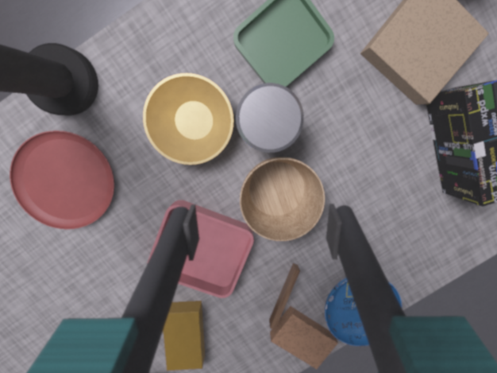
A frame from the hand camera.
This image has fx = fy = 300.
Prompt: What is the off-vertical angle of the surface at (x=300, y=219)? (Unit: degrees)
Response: 10 deg

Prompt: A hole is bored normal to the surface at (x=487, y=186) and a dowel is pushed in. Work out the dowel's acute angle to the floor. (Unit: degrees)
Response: 90 deg

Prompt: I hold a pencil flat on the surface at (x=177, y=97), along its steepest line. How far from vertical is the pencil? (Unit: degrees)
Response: 37 deg

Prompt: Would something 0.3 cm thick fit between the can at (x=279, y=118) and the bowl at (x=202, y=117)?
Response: yes

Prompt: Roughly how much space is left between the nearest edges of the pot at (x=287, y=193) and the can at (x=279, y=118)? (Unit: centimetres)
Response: 1.1 cm

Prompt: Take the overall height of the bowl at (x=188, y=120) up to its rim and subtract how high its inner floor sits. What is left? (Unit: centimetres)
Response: 4.1 cm

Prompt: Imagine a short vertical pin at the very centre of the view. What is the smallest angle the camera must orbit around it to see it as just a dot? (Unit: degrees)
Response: 12 deg

